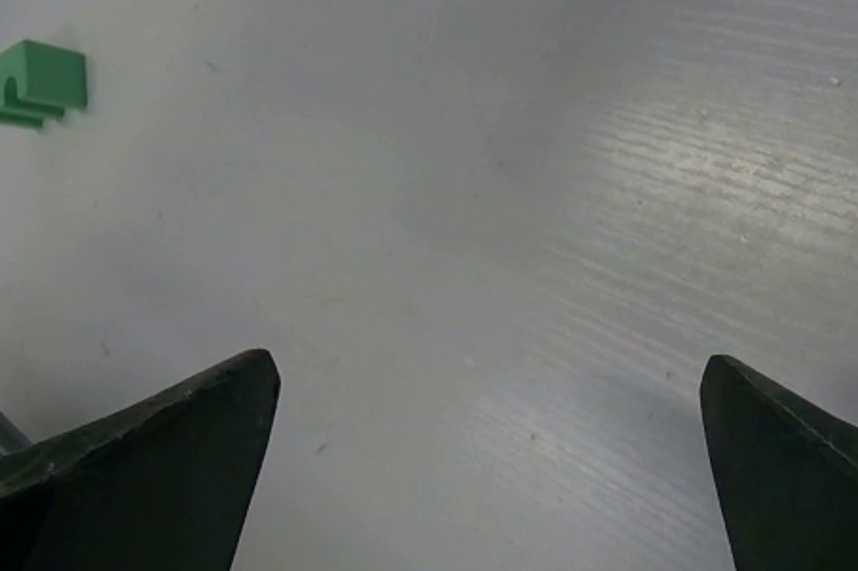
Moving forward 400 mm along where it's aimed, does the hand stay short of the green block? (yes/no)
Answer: no
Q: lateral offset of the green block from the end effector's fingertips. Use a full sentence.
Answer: Relative to the jaws, the side-to-side position of the green block is 239 mm to the left.
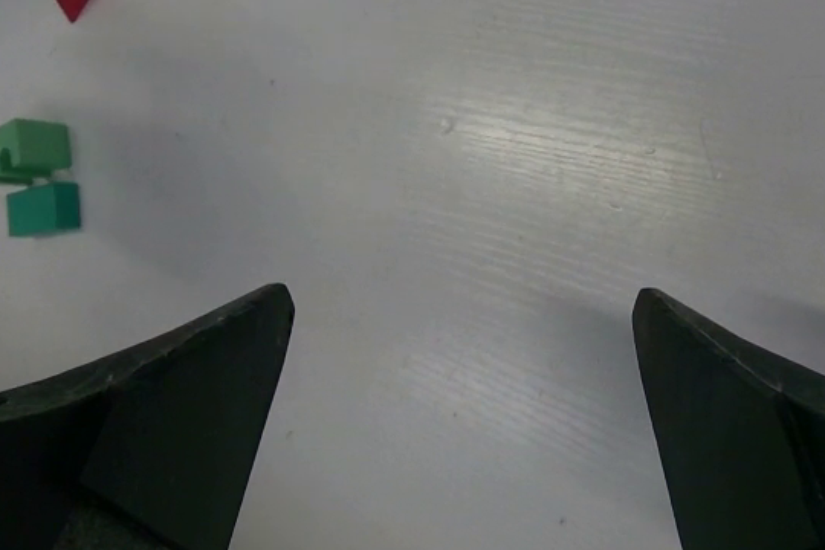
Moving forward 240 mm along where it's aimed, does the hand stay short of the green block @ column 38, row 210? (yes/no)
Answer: no
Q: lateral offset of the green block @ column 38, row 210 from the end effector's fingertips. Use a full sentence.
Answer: Relative to the jaws, the side-to-side position of the green block @ column 38, row 210 is 281 mm to the left.
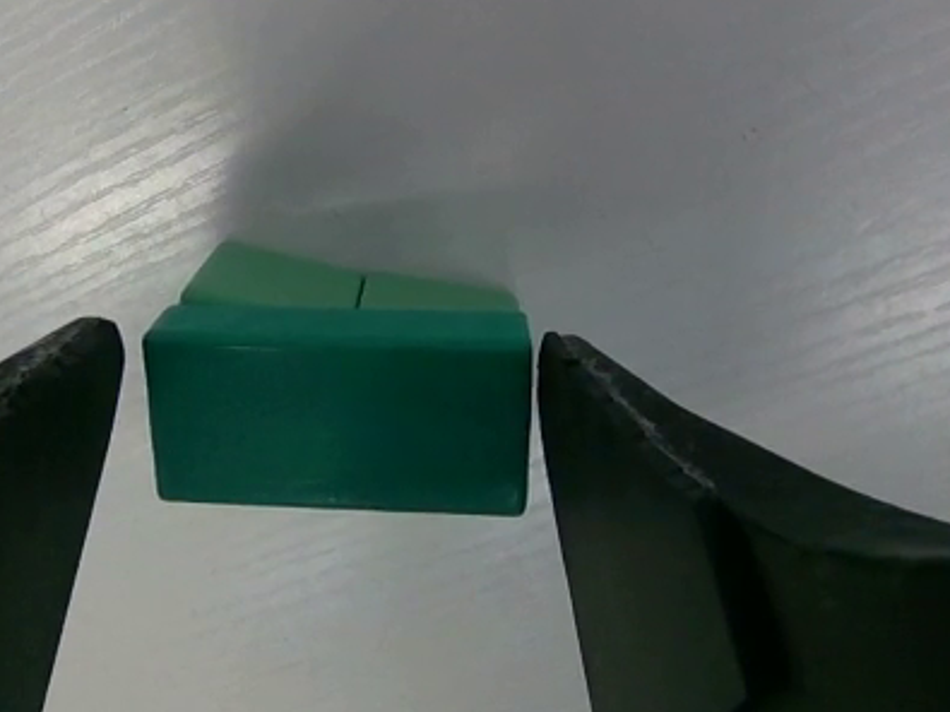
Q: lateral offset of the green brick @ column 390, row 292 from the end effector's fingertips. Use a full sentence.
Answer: Relative to the jaws, the side-to-side position of the green brick @ column 390, row 292 is 12 mm to the right.
